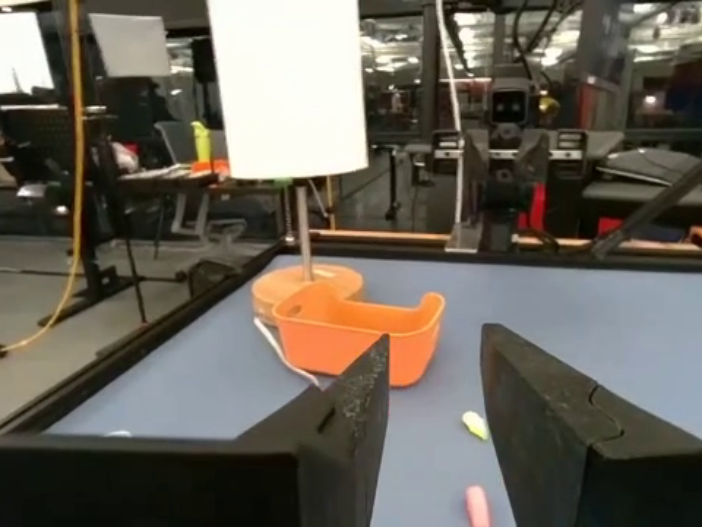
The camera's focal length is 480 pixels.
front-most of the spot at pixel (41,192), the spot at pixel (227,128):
The spot at pixel (227,128)
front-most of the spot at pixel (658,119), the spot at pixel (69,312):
The spot at pixel (69,312)
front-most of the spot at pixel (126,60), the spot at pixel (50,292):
The spot at pixel (126,60)
